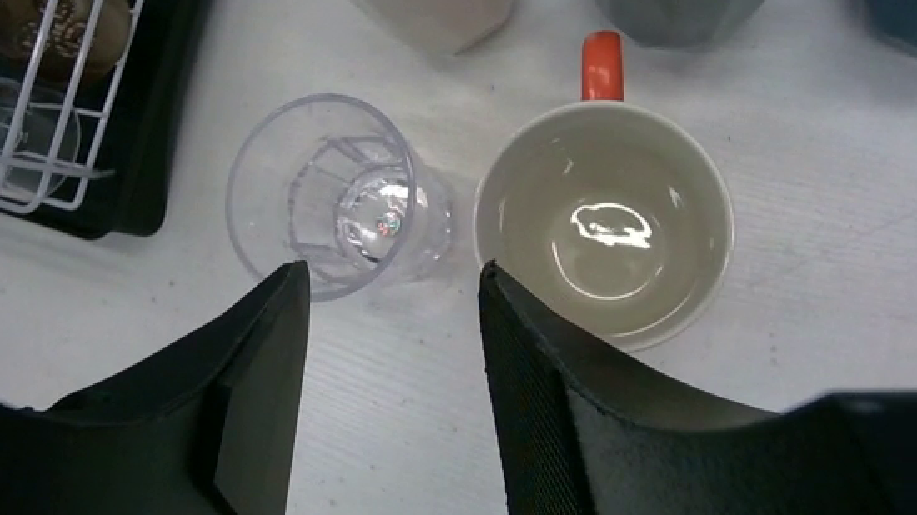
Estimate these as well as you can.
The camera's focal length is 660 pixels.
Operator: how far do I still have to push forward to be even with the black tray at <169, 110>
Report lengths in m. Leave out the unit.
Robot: 0.187
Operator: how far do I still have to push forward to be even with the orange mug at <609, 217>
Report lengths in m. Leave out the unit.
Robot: 0.099
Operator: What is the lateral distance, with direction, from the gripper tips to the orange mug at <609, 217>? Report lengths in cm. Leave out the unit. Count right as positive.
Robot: +9.8
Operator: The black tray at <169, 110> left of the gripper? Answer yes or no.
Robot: yes
